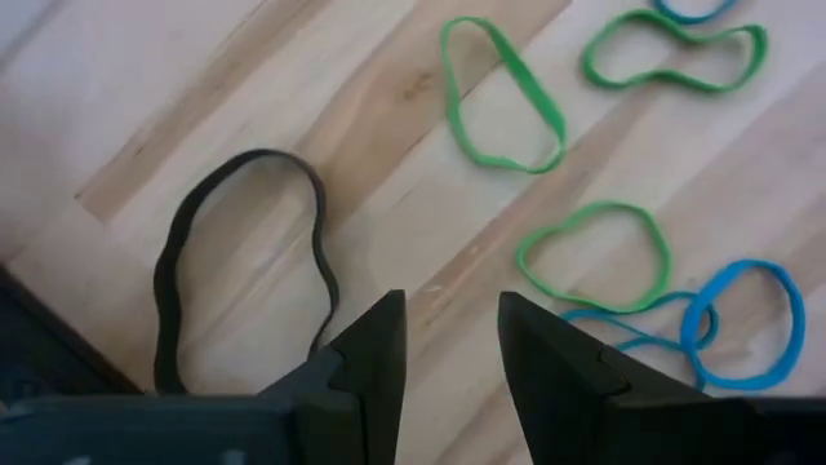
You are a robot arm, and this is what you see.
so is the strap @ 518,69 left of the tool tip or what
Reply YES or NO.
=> NO
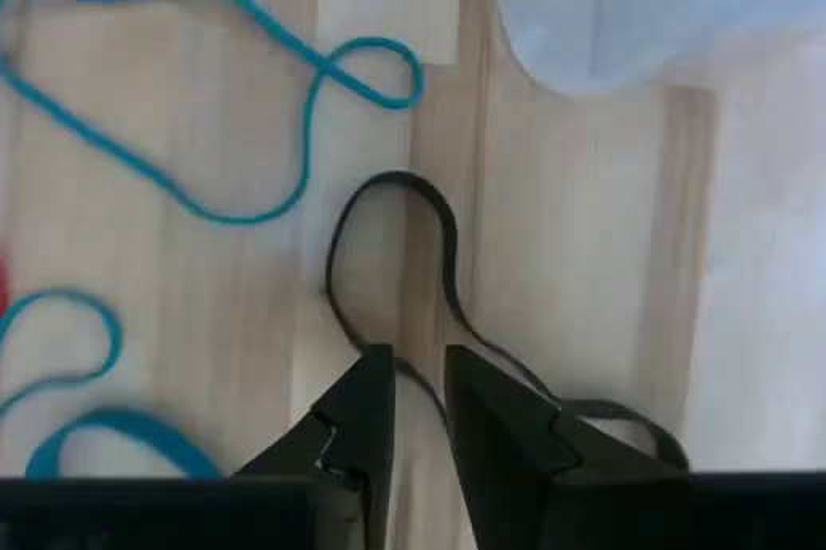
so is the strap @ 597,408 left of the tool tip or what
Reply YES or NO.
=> NO
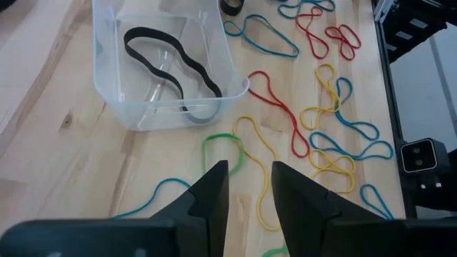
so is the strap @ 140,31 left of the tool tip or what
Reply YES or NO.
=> YES
